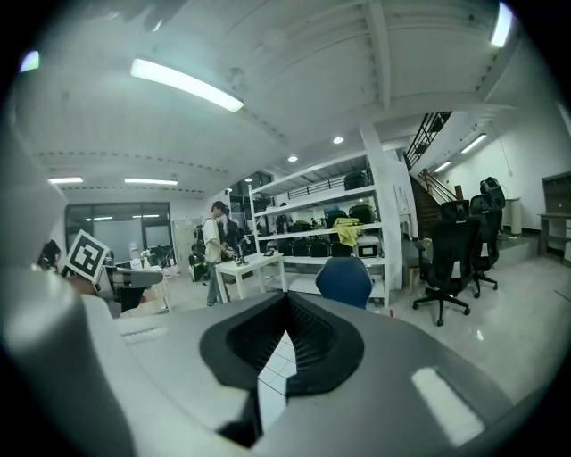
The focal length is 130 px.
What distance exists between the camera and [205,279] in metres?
3.164

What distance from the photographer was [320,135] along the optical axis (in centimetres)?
201.5

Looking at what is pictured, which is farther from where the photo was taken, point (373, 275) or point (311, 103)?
point (373, 275)

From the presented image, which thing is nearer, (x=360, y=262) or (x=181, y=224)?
(x=360, y=262)

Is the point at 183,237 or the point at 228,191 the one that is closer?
the point at 183,237

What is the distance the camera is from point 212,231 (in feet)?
5.676

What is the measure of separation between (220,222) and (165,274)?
99.21 inches

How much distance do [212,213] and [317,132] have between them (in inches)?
85.76

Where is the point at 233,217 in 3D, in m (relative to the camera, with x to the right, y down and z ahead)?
(-2.440, -0.419, 5.773)

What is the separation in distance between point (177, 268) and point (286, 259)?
3.736 m

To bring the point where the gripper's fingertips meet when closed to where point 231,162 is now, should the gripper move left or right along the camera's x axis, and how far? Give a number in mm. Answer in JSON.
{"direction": "left", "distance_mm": 1336}

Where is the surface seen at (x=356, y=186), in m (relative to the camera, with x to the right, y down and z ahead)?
(0.827, -0.480, 1.496)

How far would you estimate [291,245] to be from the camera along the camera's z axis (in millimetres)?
2128

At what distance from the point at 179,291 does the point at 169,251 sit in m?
1.872

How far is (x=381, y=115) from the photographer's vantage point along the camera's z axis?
1.452m

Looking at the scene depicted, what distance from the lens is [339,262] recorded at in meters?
1.038

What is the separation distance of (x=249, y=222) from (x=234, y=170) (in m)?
3.510

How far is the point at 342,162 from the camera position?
5.006 ft

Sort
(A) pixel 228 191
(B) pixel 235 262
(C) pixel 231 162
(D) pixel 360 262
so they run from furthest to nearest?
(A) pixel 228 191, (C) pixel 231 162, (B) pixel 235 262, (D) pixel 360 262

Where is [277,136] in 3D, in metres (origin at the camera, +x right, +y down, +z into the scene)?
(-0.181, -1.636, 2.167)

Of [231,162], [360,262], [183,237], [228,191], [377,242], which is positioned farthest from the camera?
[228,191]

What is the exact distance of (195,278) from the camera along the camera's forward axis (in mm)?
3065

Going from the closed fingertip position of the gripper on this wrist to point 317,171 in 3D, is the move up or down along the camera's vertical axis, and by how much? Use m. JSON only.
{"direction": "up", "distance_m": 0.819}

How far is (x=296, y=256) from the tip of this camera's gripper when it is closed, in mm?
2010

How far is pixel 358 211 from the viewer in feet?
4.976

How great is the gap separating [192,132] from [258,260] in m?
2.261

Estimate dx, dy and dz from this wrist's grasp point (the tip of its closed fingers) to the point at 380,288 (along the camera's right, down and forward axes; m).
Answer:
(1.200, 0.748, 1.346)
